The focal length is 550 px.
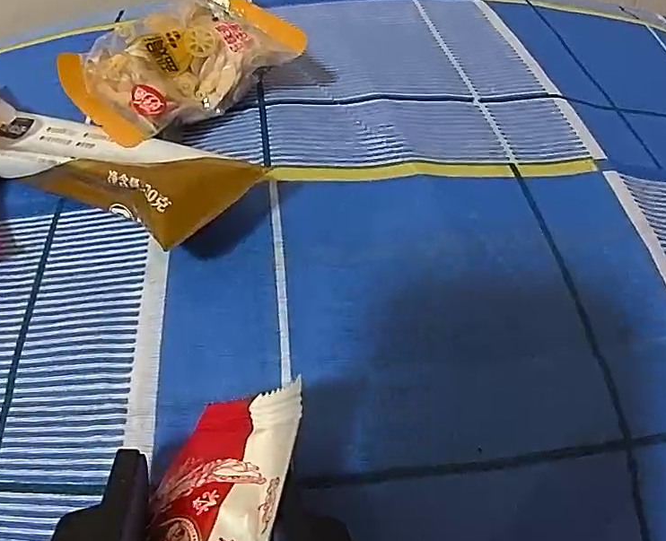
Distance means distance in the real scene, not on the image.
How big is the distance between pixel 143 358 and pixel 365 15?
0.742 ft

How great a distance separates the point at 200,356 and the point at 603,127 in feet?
0.657

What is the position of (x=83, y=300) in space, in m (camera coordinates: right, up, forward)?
(-0.076, -0.008, 0.157)

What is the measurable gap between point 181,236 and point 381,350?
6.3 cm

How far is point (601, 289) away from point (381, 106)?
0.373 ft

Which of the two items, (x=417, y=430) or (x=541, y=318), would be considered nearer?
(x=417, y=430)

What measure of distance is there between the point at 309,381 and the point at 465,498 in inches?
1.97

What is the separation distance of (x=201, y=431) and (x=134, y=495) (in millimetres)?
24

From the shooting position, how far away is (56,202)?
0.610ft

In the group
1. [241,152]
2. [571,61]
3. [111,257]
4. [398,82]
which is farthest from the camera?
[571,61]

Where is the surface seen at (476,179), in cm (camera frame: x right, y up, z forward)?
(5.3, 3.3, 19.5)

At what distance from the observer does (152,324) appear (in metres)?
0.150

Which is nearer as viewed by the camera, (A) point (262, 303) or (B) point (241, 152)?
(A) point (262, 303)

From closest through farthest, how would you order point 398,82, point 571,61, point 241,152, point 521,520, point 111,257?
1. point 521,520
2. point 111,257
3. point 241,152
4. point 398,82
5. point 571,61

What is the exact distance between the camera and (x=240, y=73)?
207 millimetres

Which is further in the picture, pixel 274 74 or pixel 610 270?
pixel 274 74

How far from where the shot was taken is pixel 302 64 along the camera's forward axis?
0.245 metres

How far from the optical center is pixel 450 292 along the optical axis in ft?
0.530

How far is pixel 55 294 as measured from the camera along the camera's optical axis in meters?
0.158

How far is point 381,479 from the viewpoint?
124 mm

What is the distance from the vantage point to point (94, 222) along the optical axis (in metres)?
0.178

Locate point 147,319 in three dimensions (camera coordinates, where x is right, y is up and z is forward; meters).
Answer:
(-0.053, -0.014, 0.151)

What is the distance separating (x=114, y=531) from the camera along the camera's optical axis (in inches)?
3.04
